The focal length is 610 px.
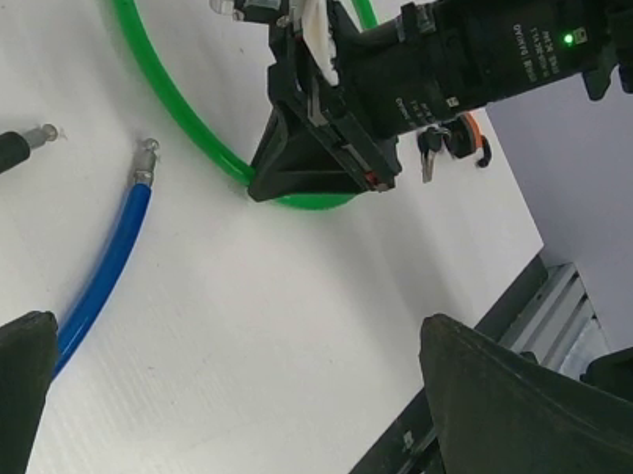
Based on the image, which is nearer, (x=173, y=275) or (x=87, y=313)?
(x=87, y=313)

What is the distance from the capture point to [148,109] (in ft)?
1.205

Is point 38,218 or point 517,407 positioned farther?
point 38,218

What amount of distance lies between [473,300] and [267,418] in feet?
0.964

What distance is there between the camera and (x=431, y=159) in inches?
23.56

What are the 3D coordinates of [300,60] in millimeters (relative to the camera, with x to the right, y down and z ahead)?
(-8, -85, 297)

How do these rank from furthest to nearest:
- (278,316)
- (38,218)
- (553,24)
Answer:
(278,316)
(38,218)
(553,24)

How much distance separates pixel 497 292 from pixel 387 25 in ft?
1.296

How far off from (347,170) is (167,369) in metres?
0.148

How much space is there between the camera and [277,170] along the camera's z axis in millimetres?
364

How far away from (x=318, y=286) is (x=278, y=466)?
0.421 feet

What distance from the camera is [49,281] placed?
29.0 centimetres

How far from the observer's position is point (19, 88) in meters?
0.307

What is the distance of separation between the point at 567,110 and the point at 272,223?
0.482m

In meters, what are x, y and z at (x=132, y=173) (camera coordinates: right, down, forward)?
(-0.106, -0.037, 0.345)

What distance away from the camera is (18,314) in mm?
273

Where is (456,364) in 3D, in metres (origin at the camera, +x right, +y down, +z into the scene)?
(0.028, 0.026, 0.128)

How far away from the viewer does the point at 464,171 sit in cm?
65.7

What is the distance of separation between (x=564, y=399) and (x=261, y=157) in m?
0.310

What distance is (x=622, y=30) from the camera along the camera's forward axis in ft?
0.859

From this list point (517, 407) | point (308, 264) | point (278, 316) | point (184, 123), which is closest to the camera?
point (517, 407)

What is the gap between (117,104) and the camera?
35.1 centimetres

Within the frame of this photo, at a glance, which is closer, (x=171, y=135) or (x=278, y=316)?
(x=171, y=135)
